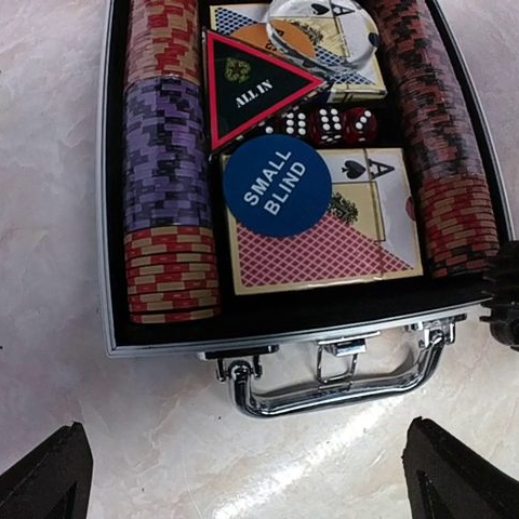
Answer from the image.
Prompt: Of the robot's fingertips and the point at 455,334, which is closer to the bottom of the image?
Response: The robot's fingertips are closer to the bottom edge than the point at 455,334.

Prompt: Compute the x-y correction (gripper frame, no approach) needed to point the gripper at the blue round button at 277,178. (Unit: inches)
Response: The in-plane displacement from the gripper axis to the blue round button at 277,178 amounts to 0.6 inches right and 1.8 inches up.

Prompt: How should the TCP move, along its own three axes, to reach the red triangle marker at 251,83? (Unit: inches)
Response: It's 0.2 inches right, 3.5 inches up and 4.7 inches forward in the gripper's frame.

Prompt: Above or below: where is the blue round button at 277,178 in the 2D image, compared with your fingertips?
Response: In the 2D image, the blue round button at 277,178 is above the fingertips.

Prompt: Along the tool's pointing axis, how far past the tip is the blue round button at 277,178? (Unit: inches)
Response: 4.0 inches more.

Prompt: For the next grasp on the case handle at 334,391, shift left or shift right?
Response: Right, as far as I can tell.

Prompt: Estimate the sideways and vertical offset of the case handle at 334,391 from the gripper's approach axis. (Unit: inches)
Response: The in-plane displacement from the gripper axis to the case handle at 334,391 amounts to 1.8 inches right and 2.0 inches down.

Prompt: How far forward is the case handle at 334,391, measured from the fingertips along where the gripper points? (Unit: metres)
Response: 0.069 metres more.

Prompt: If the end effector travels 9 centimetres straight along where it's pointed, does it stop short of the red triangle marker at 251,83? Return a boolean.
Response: True

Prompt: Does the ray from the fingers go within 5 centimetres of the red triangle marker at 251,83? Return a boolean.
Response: False

